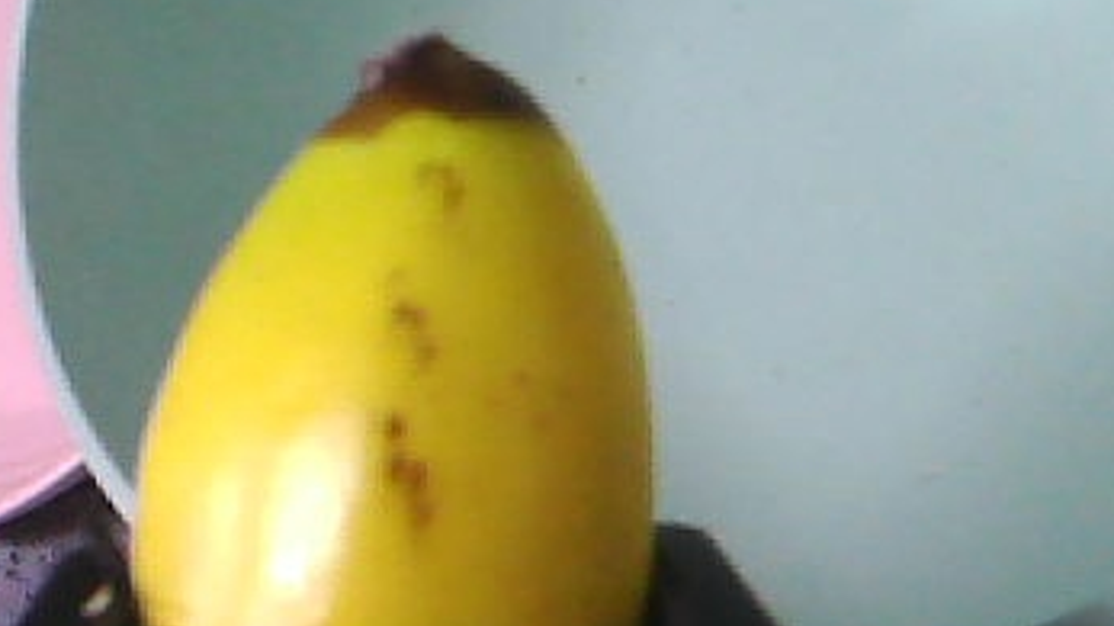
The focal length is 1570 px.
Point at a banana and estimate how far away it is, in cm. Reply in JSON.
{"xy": [396, 528], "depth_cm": 9.2}
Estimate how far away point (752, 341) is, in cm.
24.5
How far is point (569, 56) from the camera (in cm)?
27.8
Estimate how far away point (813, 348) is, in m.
0.239
